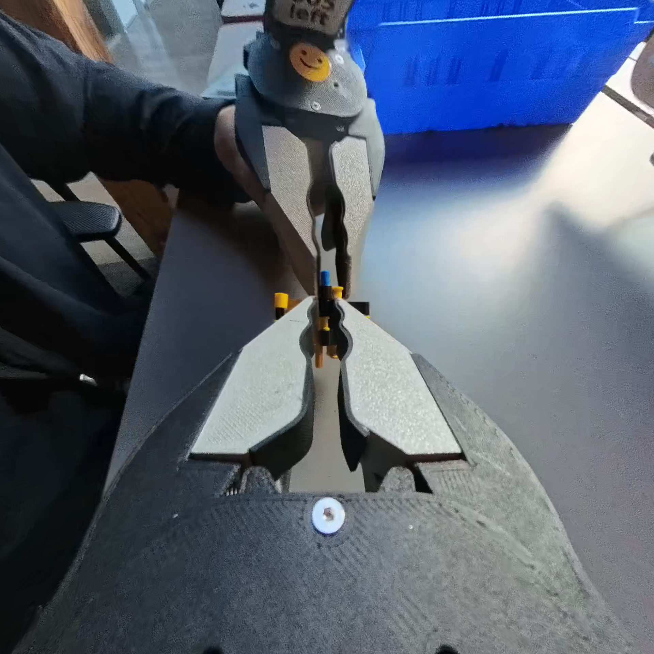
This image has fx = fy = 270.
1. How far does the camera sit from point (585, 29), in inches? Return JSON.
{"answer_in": 10.6}
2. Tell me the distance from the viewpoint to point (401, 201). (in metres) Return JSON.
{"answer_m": 0.289}
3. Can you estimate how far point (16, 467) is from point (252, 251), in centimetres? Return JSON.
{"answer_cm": 23.7}
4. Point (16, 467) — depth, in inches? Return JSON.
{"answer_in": 7.7}
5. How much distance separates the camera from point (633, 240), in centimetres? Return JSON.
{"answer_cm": 25.0}
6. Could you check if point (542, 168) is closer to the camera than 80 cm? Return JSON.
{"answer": true}
